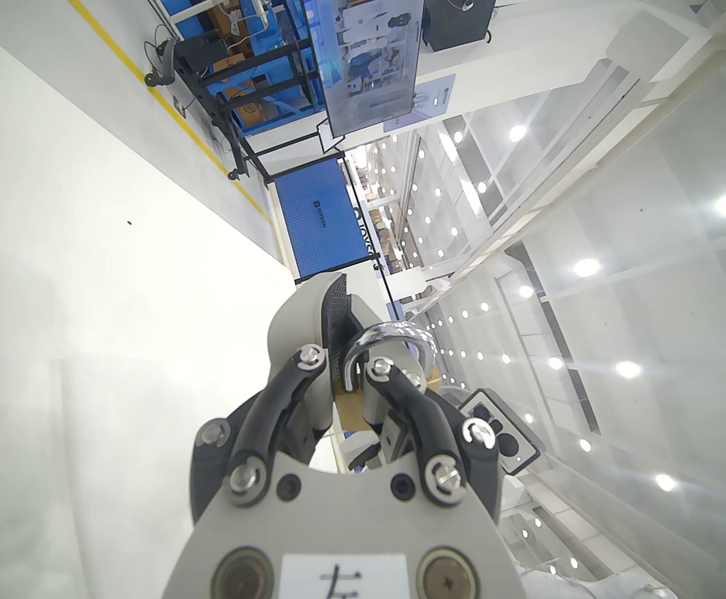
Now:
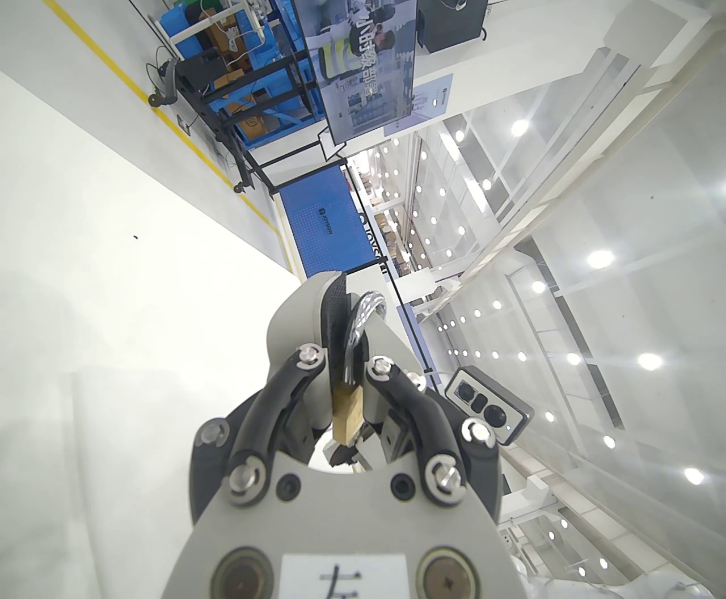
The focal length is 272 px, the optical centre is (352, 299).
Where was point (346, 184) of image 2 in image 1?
[342, 178]
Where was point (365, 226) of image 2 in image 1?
[359, 221]
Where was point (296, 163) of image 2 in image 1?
[293, 153]
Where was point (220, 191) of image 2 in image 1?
[214, 177]
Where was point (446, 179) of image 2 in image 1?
[442, 179]
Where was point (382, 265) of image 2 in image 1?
[374, 262]
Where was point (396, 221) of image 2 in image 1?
[390, 218]
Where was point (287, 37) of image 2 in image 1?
[291, 24]
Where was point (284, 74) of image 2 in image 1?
[286, 62]
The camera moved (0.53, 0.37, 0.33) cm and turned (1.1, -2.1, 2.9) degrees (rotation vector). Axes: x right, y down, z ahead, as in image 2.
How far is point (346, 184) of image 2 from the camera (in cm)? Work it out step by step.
Same point in image 1: (342, 178)
Lens distortion: small
With the camera's turn undone = (342, 178) rotated by (-1.1, 2.1, -2.9) degrees = (346, 185)
Disparity in y = 185 − 184 = 1 px, too small to triangulate
Estimated depth ≈ 356.1 cm
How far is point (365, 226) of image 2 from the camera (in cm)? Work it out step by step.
Same point in image 1: (359, 221)
Lens distortion: small
With the camera's turn undone = (359, 221) rotated by (-1.1, 2.1, -2.9) degrees = (365, 226)
Disparity in x = 365 − 365 = 0 px, too small to triangulate
Estimated depth ≈ 346.7 cm
